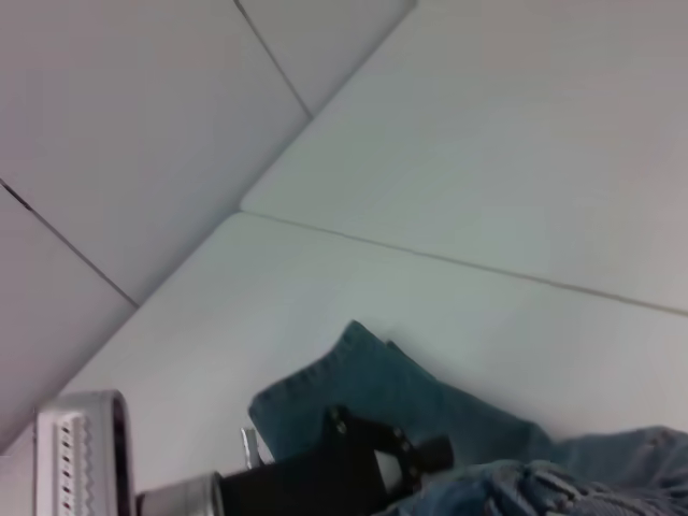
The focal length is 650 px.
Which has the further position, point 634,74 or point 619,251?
point 634,74

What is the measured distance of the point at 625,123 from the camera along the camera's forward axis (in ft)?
2.106

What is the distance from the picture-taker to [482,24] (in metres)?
0.941

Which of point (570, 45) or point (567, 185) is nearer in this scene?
point (567, 185)

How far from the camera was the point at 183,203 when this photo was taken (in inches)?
36.18

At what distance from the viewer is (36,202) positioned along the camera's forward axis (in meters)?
0.789

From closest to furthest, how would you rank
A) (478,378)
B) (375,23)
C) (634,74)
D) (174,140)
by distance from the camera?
(478,378) → (634,74) → (174,140) → (375,23)

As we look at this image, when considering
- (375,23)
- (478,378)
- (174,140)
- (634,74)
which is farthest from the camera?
(375,23)

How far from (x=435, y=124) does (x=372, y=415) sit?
0.422m

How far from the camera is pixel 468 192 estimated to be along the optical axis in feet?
2.270

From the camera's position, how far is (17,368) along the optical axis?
0.816 meters

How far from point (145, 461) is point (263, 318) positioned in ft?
0.616

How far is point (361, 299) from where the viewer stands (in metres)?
0.664

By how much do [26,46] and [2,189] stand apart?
0.543ft

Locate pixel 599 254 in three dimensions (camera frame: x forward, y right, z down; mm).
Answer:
(547, 207, -4)

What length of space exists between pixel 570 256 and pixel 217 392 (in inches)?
14.75

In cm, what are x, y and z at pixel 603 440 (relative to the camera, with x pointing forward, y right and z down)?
(42.3, 16.3, 11.6)

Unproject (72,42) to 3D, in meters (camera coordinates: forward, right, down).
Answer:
(0.776, -0.329, -0.257)

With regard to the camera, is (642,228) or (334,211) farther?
(334,211)

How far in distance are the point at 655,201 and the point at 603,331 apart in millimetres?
137

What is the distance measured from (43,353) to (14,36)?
1.254 feet

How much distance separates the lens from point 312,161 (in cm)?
92.7

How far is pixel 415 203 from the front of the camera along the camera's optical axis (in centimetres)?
72.8
